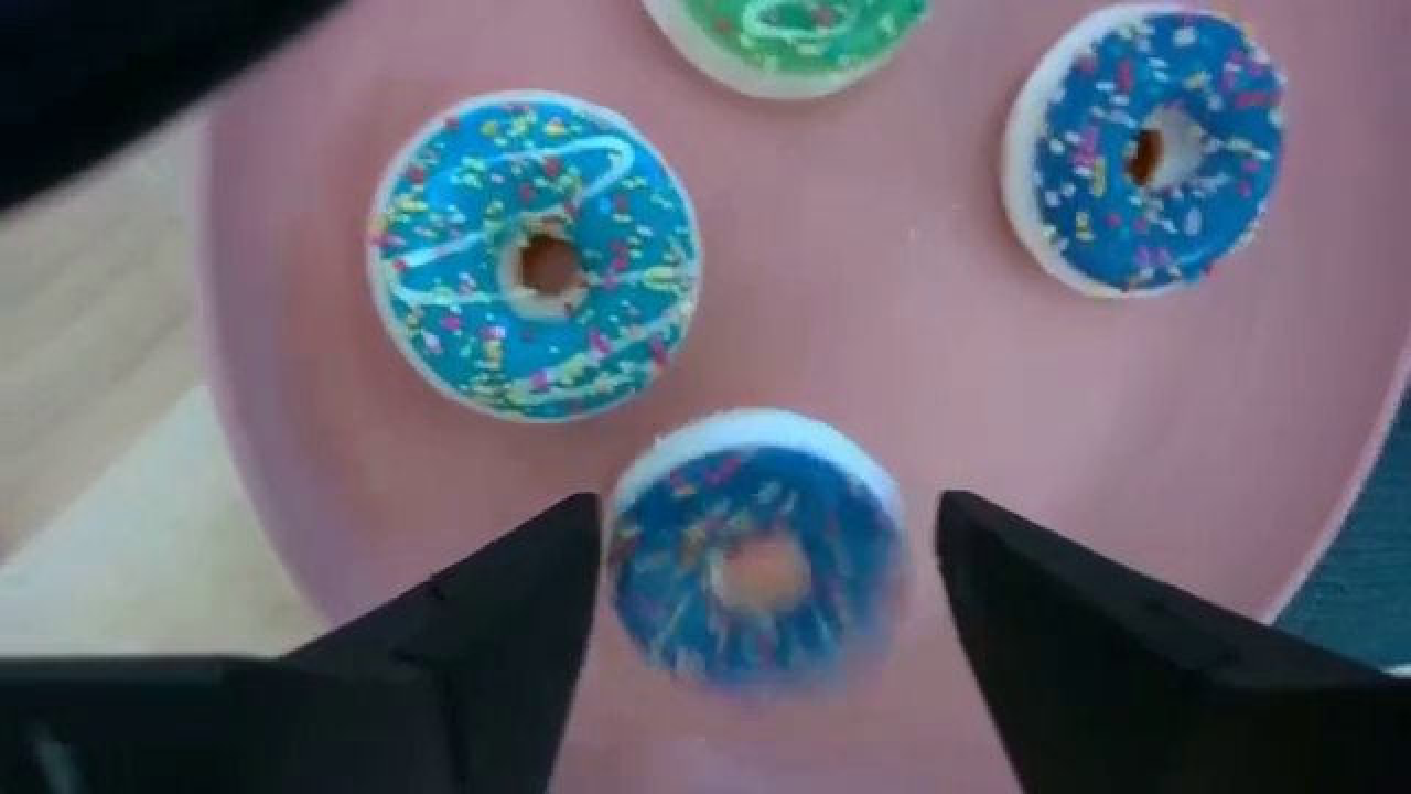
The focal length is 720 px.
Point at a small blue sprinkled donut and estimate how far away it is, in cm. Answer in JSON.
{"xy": [1143, 135], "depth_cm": 12.4}
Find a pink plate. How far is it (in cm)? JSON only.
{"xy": [1169, 422], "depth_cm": 14.5}
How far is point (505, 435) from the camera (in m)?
0.119
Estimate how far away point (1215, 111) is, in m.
0.121
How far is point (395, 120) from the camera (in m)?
0.102
